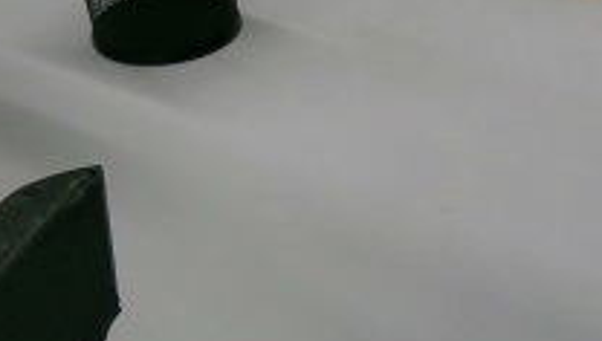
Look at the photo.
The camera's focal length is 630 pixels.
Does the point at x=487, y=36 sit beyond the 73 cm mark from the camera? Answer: No
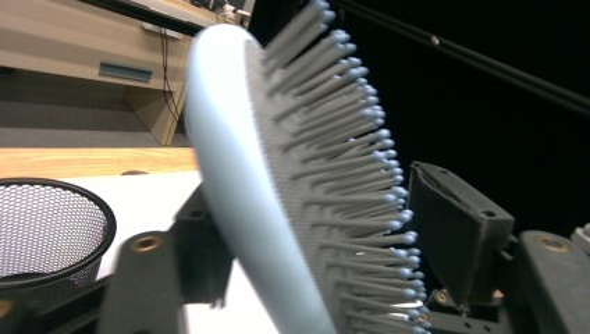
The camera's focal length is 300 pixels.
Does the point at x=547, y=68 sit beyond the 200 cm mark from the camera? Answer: No
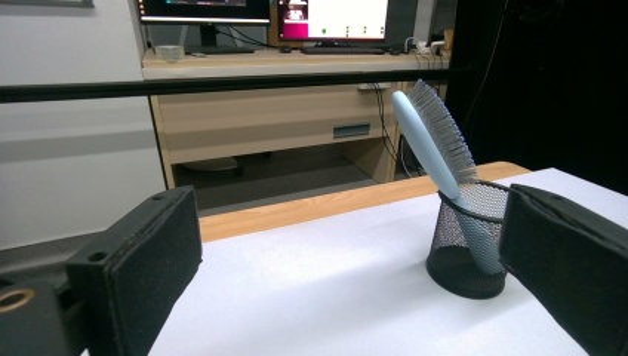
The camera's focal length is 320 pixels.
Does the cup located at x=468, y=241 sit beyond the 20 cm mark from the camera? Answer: Yes
